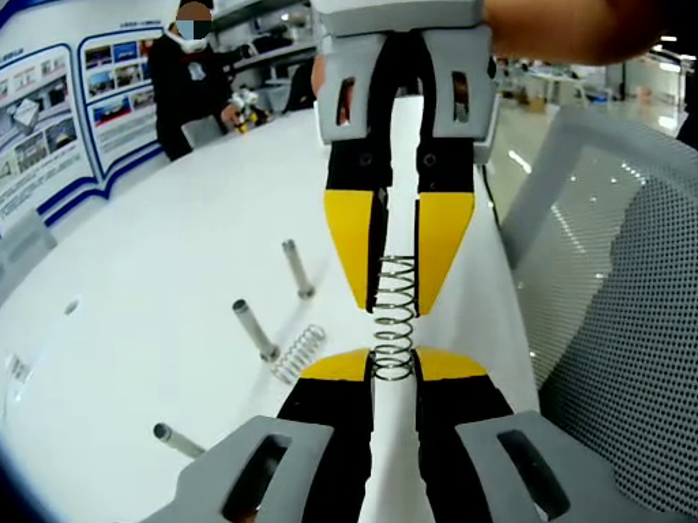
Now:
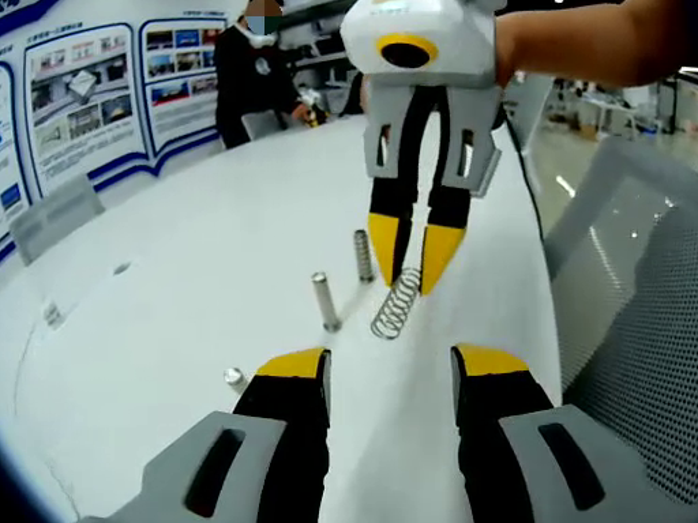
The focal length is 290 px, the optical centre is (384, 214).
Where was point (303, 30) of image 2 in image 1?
[240, 30]
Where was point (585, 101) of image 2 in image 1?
[532, 75]
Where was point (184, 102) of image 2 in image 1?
[127, 119]
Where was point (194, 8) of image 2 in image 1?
[130, 20]
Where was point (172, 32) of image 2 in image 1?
[110, 46]
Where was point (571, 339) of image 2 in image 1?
[544, 335]
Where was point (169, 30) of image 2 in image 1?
[107, 45]
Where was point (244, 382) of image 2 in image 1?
[177, 434]
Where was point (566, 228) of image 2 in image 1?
[525, 208]
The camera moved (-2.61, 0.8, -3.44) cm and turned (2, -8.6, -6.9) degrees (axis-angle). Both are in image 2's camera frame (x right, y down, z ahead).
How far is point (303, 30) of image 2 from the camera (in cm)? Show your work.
Match in image 1: (240, 30)
Lens distortion: too large to triangulate
Depth by eye ≈ 278.6 cm
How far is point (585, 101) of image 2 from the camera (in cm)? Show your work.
Match in image 1: (532, 75)
Lens distortion: too large to triangulate
Depth by eye ≈ 417.7 cm
